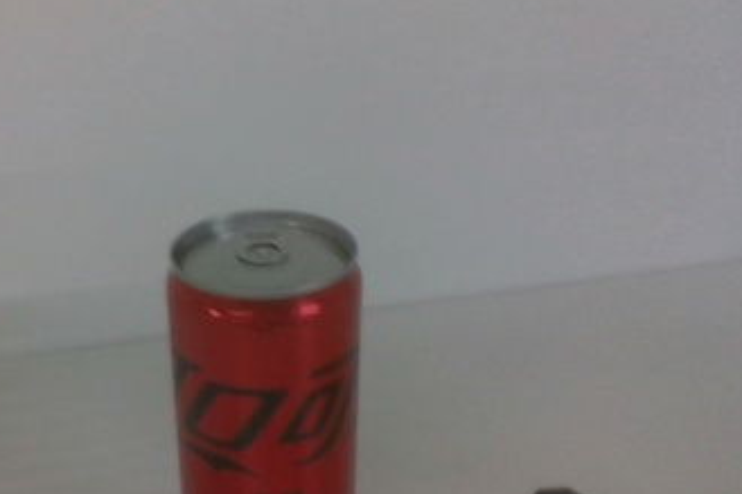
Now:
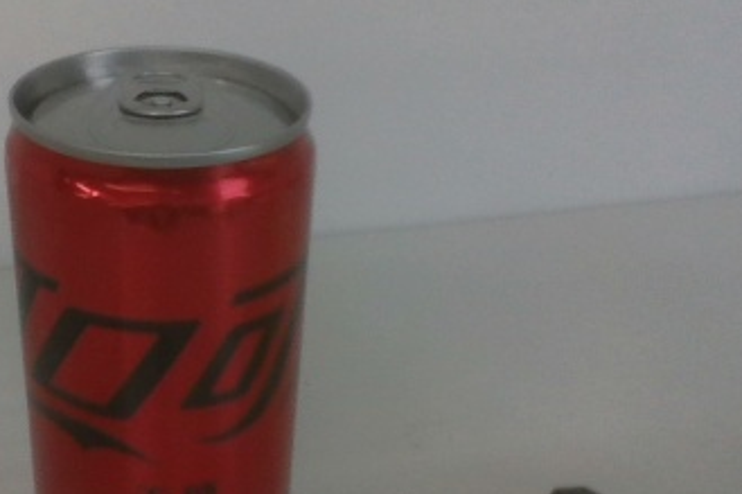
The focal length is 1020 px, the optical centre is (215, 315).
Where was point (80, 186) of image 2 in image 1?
[212, 311]
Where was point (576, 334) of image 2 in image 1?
[600, 383]
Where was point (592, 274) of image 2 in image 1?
[619, 331]
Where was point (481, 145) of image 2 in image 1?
[520, 230]
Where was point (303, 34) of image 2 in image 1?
[369, 154]
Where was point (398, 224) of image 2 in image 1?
[454, 294]
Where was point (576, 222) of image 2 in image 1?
[610, 286]
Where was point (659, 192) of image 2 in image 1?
[678, 261]
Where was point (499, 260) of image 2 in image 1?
[541, 321]
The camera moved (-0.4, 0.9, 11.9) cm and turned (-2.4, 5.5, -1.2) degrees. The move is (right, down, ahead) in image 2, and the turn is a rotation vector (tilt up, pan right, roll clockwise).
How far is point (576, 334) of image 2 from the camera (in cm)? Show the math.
Same point in image 1: (600, 383)
Lens distortion: small
Without the rotation = (600, 383) rotated by (2.4, -5.5, 1.2) degrees = (490, 346)
Shift in x = 490 - 576 = -86 px
Pixels from centre = 490 - 215 = 275 px
Depth = (focal length · move right - pixels from centre · move ahead) / shift = (1020 · (-0.4) - 275 · 11.9) / (-86) = (-408 - 3272.5) / (-86) = -3680.5 / (-86) = 42.8 cm
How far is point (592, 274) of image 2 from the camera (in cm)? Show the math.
Same point in image 1: (619, 331)
Lens distortion: small
Without the rotation = (619, 331) rotated by (2.4, -5.5, 1.2) degrees = (510, 296)
Shift in x = 510 - 592 = -82 px
Pixels from centre = 510 - 215 = 295 px
Depth = (focal length · move right - pixels from centre · move ahead) / shift = (1020 · (-0.4) - 295 · 11.9) / (-82) = (-408 - 3510.5) / (-82) = -3918.5 / (-82) = 47.8 cm
